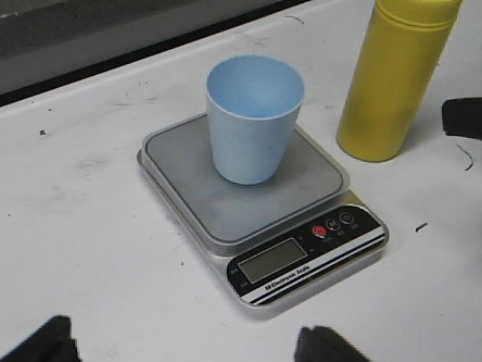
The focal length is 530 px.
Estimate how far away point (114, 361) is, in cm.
39.4
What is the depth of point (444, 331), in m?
0.41
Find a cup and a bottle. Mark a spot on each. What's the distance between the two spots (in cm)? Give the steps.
Cup: pixel (254, 89), depth ~ 43.7 cm
Bottle: pixel (408, 32), depth ~ 41.3 cm
Difference across the image ~ 12.2 cm
Depth difference = 43.7 - 41.3 = 2.4 cm
Total distance = sqrt(difference across the image**2 + depth difference**2) = sqrt(12.2**2 + 2.4**2) = 12.4 cm
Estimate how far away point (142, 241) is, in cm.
46.0
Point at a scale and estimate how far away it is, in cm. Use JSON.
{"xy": [283, 238], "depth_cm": 43.5}
